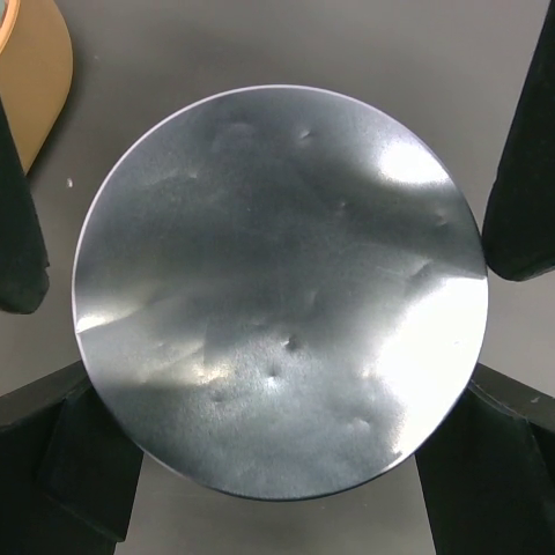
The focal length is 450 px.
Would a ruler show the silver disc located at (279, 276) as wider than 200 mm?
no
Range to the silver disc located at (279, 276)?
It's 0.08 m away.
